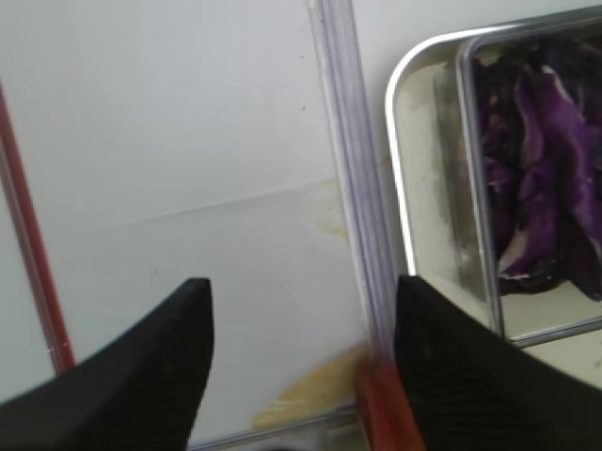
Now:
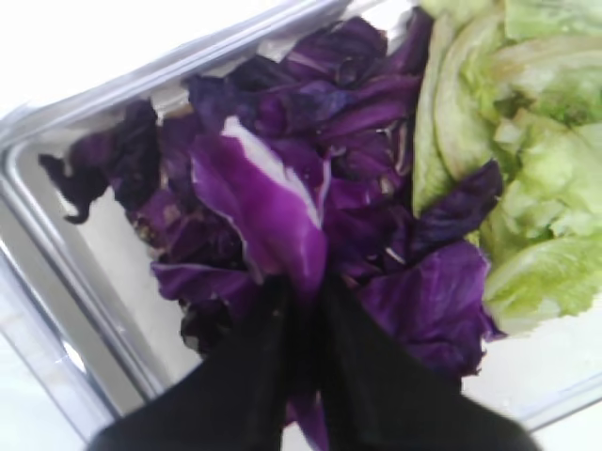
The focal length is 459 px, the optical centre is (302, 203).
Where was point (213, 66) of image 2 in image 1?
[553, 35]
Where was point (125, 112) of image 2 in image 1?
[513, 46]
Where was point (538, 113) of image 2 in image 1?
out of view
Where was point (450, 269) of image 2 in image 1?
out of view
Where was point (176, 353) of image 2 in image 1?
[429, 232]
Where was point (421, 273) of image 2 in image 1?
out of view
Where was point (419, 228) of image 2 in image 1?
out of view
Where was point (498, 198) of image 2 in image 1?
out of view
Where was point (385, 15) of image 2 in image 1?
out of view
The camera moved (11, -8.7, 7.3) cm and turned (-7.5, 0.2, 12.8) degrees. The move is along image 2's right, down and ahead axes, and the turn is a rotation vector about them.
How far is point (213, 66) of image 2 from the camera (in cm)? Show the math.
In image 1: (553, 35)
Lens distortion: small
With the camera's turn undone = (553, 35) rotated by (7.5, -0.2, -12.8) degrees = (515, -92)
Disparity in x = 515 - 213 = 302 px
Pixels from centre = 515 - 302 = 213 px
Depth = (focal length * move right - pixels from centre * move ahead) / disparity = (459 * 11 - 213 * 7.3) / 302 = (5049 - 1554.9) / 302 = 3494.1 / 302 = 11.6 cm
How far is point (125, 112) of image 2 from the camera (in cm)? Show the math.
In image 1: (513, 46)
Lens distortion: small
With the camera's turn undone = (513, 46) rotated by (7.5, -0.2, -12.8) degrees = (475, -71)
Disparity in x = 475 - 125 = 350 px
Pixels from centre = 475 - 302 = 173 px
Depth = (focal length * move right - pixels from centre * move ahead) / disparity = (459 * 11 - 173 * 7.3) / 350 = (5049 - 1262.9) / 350 = 3786.1 / 350 = 10.8 cm
